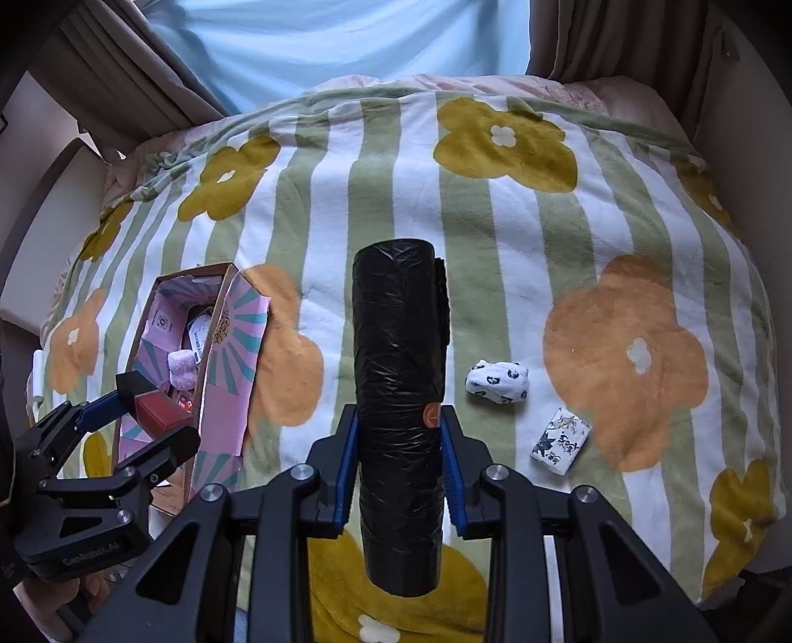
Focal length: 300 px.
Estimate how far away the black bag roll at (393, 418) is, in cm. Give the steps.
Physical size ≈ 3.0 cm
Edges: (357, 420), (438, 417)
Size in the image = √((438 − 357)² + (420 − 417)²) = 81 px
Distance = focal length × physical size / size in the image = 300 × 3.0 / 81 = 11.1 cm
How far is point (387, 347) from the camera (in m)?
0.106
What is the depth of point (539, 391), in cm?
31.5
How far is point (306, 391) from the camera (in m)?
0.356
